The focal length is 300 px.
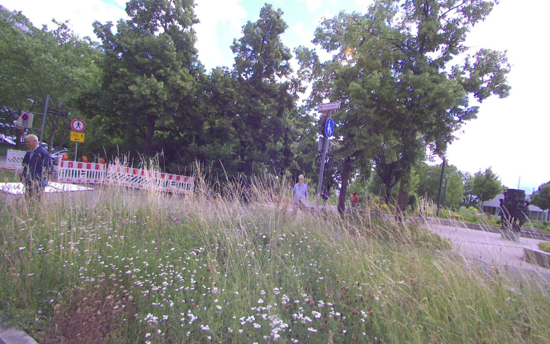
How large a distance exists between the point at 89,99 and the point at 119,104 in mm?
1578

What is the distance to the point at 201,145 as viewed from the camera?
723 inches

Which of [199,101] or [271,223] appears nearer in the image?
[271,223]

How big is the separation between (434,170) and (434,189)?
497 centimetres

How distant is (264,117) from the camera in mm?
18905

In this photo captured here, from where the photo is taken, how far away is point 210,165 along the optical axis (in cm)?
1663

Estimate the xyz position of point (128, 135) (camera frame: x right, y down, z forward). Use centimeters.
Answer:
(-911, -218, 1899)

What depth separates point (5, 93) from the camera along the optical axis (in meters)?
28.8

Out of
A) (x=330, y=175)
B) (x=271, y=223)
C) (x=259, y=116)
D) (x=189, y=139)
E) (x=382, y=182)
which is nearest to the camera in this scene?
(x=271, y=223)

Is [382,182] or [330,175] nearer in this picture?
[382,182]

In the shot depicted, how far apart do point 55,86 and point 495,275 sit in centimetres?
4165

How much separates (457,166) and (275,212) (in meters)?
79.1

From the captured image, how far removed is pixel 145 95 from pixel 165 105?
2.34 meters

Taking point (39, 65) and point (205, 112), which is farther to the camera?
point (39, 65)

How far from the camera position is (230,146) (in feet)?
55.8

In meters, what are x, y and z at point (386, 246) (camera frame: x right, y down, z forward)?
(2.07, 1.32, 5.54)

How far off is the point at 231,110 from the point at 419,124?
1046cm

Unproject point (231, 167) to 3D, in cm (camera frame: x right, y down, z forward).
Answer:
(-242, -25, 1690)

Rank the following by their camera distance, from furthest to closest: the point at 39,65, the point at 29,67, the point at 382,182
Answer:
the point at 39,65 → the point at 29,67 → the point at 382,182

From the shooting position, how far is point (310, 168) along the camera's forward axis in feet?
135

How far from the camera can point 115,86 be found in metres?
15.8

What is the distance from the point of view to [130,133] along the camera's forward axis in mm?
18858

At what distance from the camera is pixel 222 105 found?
59.2ft
